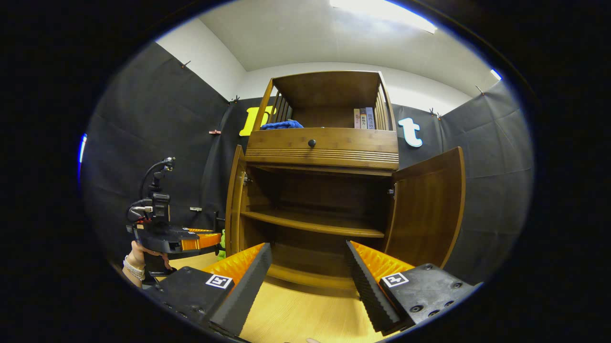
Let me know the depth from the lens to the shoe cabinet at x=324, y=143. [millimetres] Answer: About 497 millimetres.
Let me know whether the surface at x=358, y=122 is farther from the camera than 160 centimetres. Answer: No.
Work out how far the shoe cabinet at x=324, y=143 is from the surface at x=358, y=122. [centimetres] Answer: Looks like 34.9 centimetres.
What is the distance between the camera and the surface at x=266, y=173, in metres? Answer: 0.740 metres.
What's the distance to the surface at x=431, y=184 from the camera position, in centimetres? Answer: About 22.1 centimetres from the camera.
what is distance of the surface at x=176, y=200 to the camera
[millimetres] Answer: Looks like 731 millimetres.
